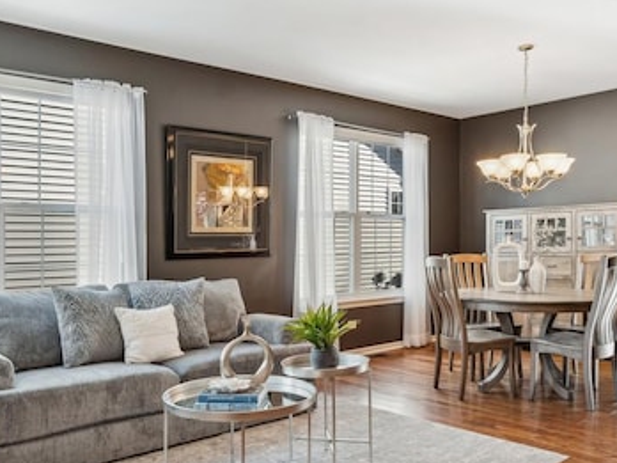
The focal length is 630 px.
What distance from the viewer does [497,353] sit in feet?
20.5

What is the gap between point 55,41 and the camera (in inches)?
174

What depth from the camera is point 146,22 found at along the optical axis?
4251 mm

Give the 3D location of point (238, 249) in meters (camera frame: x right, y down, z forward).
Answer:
(-0.60, 0.15, 5.36)

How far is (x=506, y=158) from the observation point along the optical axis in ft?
15.7

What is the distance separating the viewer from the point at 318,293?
5.80m

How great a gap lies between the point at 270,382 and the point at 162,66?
2873 mm

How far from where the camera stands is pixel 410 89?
20.4 feet

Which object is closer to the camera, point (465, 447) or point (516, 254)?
point (465, 447)

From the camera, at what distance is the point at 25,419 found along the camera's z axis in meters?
2.95

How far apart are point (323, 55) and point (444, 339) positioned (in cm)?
244

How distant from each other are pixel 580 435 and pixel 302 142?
3.31 metres

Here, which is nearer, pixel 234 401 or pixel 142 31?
pixel 234 401

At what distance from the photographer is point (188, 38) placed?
4585mm

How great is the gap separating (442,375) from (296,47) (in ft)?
9.73

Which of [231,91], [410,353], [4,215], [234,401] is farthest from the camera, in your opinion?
[410,353]

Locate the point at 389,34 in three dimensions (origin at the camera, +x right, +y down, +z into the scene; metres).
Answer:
(0.58, -1.41, 4.63)

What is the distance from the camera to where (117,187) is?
14.8 feet

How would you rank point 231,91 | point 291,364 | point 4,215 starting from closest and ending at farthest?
point 291,364 < point 4,215 < point 231,91

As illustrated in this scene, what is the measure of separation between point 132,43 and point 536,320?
14.9 feet

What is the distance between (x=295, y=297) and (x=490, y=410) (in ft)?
6.82

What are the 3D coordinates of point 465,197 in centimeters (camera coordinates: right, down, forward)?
(187, -40, 765)

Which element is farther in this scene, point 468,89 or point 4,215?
point 468,89
